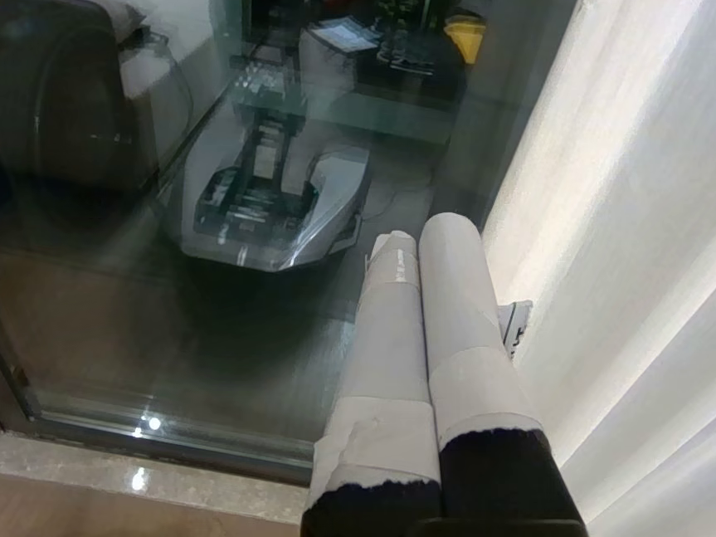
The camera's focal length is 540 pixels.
1. Is the spot at pixel 320,338 nearer the camera than the spot at pixel 323,257 is? (yes/no)
No
2. Is the spot at pixel 210,300 nearer the camera than the spot at pixel 354,236 is? (yes/no)
No
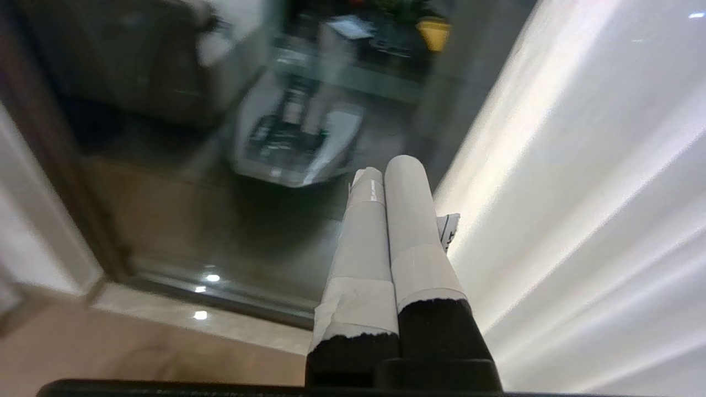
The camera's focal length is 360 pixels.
3. Is the spot at pixel 51,236 nearer the camera than the spot at pixel 76,296 is? (yes/no)
Yes
4. Is the spot at pixel 113,312 nearer the camera than the spot at pixel 19,211 is? (yes/no)
No
